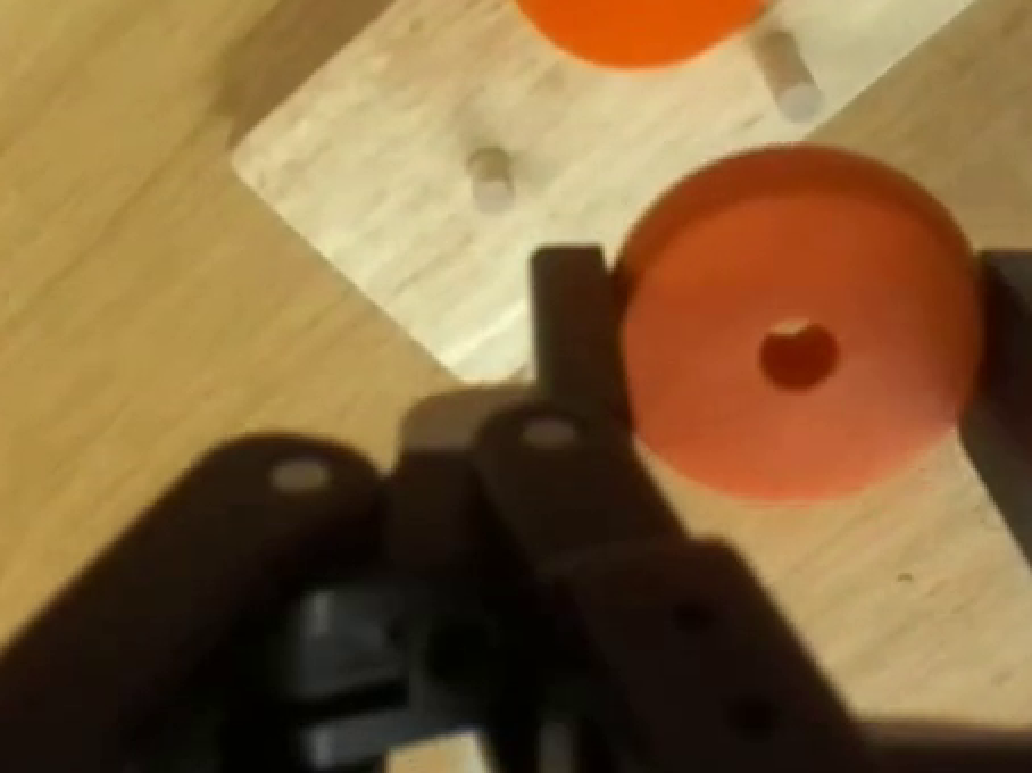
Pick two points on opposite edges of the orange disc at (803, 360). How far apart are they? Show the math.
True span ≈ 3.5 cm
Opposite edges: (791, 146), (812, 500)
Span in pixels = √((812 − 791)² + (500 − 146)²) = 355 px
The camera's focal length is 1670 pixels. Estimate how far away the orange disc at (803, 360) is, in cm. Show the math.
Distance from the camera = focal length × true span ÷ span in pixels = 1670 × 3.5 ÷ 355 = 16.5 cm
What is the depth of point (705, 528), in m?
0.272
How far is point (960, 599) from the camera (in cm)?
27.9
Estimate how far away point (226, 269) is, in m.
0.254
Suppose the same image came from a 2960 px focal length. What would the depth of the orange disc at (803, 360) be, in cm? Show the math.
Distance from the camera = focal length × true span ÷ span in pixels = 2960 × 3.5 ÷ 355 = 29.2 cm
